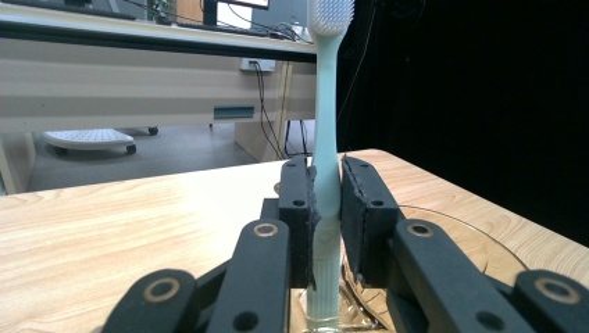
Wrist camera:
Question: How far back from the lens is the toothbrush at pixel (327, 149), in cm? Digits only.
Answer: 10.6

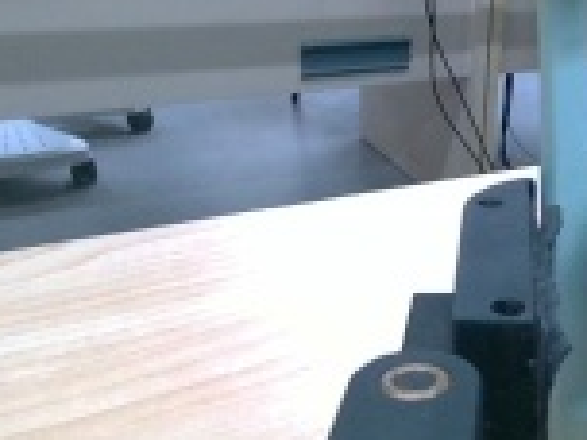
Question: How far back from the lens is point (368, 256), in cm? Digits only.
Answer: 36.6

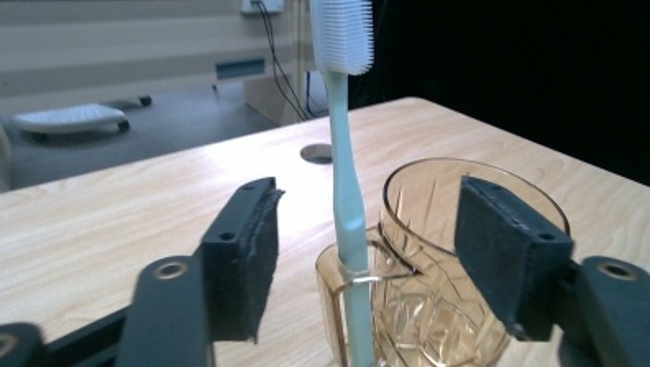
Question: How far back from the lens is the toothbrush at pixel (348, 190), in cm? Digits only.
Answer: 12.7

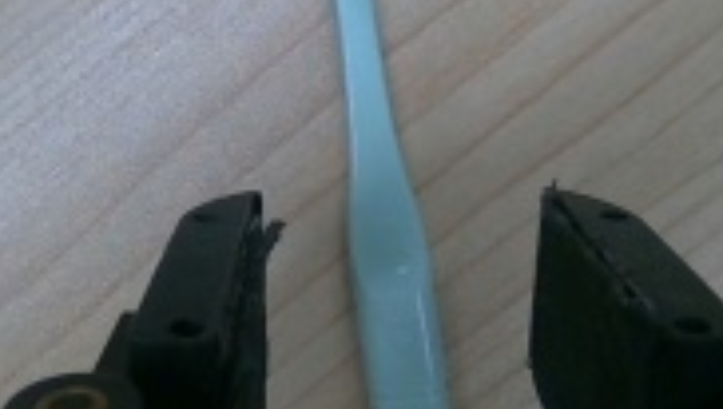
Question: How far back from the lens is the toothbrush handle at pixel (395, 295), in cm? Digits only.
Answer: 13.9

